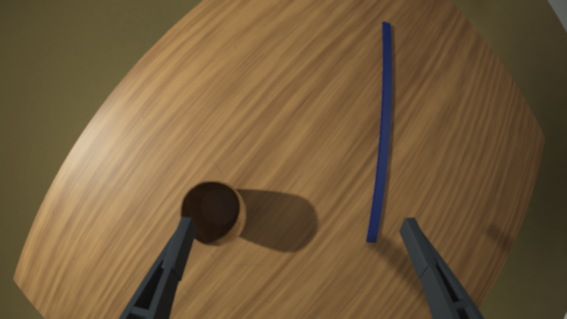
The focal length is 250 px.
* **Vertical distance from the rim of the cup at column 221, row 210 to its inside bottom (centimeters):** 4.2 centimeters
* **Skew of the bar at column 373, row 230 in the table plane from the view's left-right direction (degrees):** 82°
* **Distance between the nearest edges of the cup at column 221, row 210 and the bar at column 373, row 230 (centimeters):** 12.6 centimeters
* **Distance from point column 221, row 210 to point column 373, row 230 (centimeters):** 14.8 centimeters
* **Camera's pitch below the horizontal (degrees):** 81°
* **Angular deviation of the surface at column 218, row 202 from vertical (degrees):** 90°
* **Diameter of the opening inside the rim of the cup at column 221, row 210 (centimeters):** 4.7 centimeters
